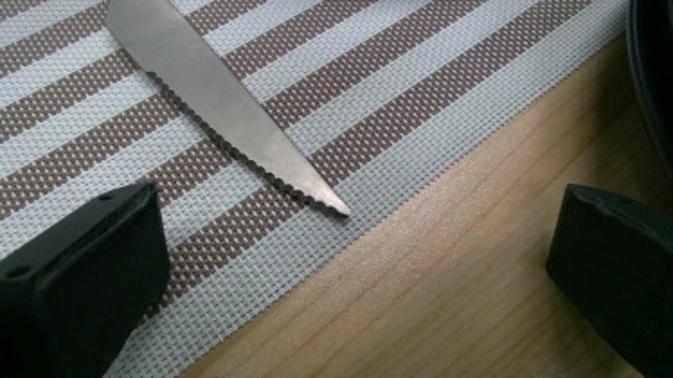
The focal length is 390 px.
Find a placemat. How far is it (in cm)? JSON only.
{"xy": [389, 72], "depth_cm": 11.9}
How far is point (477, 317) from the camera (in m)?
0.091
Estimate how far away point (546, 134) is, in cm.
11.1
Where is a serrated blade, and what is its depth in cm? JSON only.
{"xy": [152, 29], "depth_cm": 12.3}
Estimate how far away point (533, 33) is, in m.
0.126
